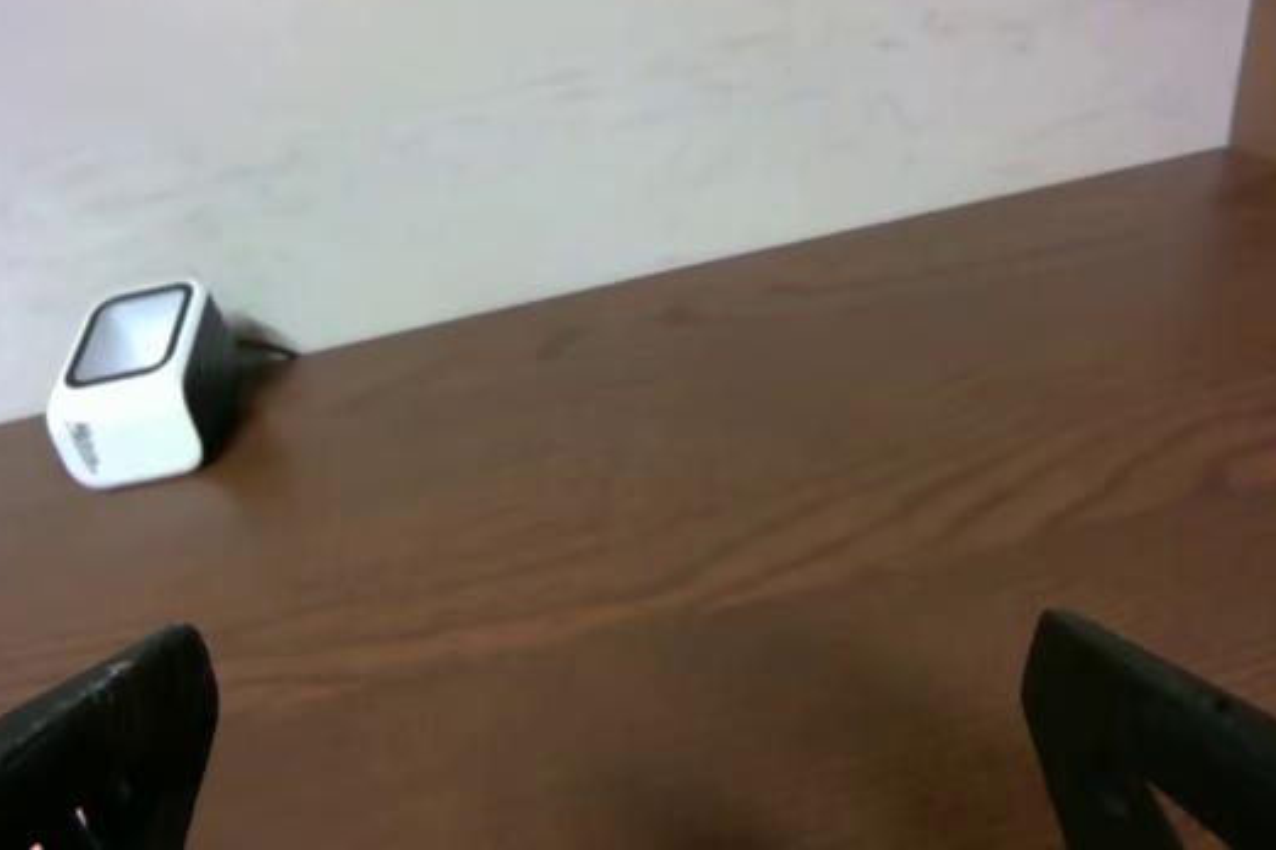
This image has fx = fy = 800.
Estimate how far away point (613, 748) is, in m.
0.266
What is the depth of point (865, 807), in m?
0.232
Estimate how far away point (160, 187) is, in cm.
52.8
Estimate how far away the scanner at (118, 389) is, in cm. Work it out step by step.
Physical size: about 11.9 cm
Edge pixels: (47, 404), (242, 365)
Size in pixels = sqrt((242 - 47)^2 + (404 - 365)^2) = 199 px
Distance = focal length * physical size / size in pixels = 800 * 11.9 / 199 = 47.8 cm
